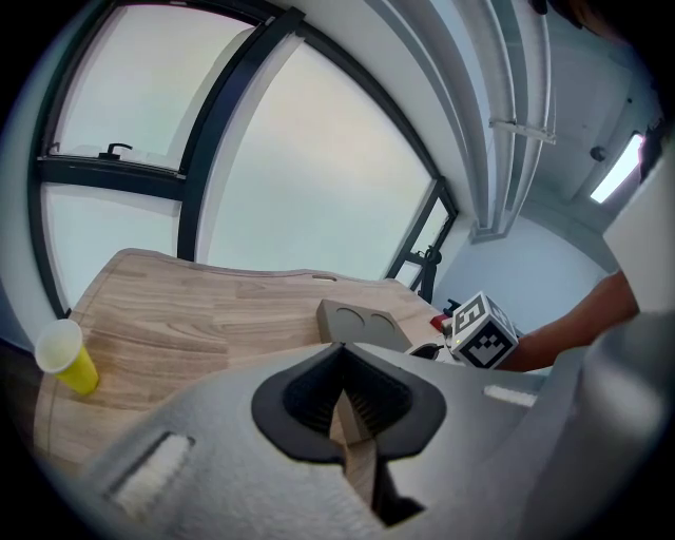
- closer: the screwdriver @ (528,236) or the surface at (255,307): not in frame
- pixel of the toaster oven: can't see any toaster oven
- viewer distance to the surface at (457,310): 21.2cm
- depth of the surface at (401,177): 112.0cm
